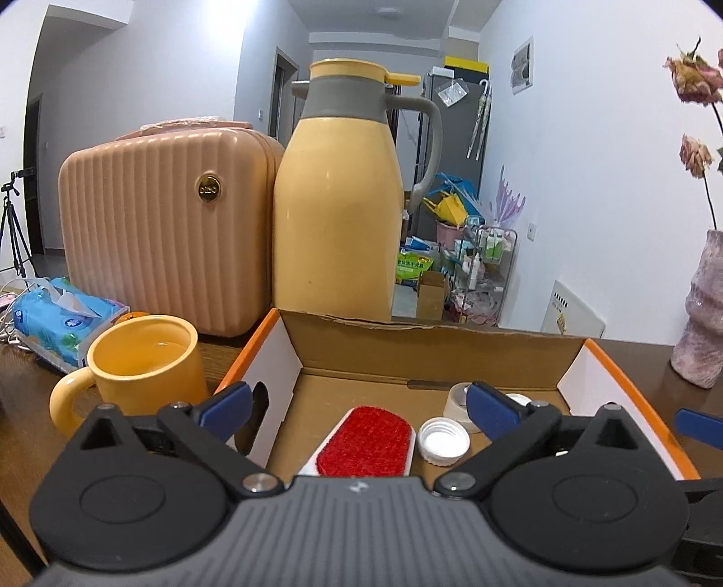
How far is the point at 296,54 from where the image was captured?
3.123 metres

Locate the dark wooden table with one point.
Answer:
[27, 407]

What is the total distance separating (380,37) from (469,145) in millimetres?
2306

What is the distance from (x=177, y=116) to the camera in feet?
6.993

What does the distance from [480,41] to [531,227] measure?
2.411 m

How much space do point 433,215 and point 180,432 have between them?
112.11 inches

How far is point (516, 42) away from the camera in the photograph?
5.250 feet

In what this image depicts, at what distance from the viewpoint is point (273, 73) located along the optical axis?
267.4cm

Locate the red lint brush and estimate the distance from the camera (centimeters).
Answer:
(365,440), 19.3 centimeters

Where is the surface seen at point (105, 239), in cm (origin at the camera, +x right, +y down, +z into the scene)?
(-30.5, -7.4, 31.4)

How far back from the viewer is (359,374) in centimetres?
33.0

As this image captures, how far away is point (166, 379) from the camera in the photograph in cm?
20.0

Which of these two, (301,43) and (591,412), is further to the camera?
(301,43)

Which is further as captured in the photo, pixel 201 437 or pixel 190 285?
pixel 190 285

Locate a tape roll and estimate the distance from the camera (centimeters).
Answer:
[457,400], 28.5 centimeters

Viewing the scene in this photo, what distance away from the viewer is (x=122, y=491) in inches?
1.79

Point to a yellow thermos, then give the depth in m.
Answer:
(339, 217), 0.307 m

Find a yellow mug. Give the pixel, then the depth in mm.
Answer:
[145,364], 257 mm

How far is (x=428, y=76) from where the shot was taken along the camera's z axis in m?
2.333

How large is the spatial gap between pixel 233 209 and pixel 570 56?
5.420 feet

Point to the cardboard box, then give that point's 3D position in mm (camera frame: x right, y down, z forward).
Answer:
[434,350], at (71, 47, 316)

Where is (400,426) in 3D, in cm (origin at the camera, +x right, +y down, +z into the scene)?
(2.9, 9.1, 23.2)

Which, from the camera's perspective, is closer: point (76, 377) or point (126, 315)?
point (76, 377)
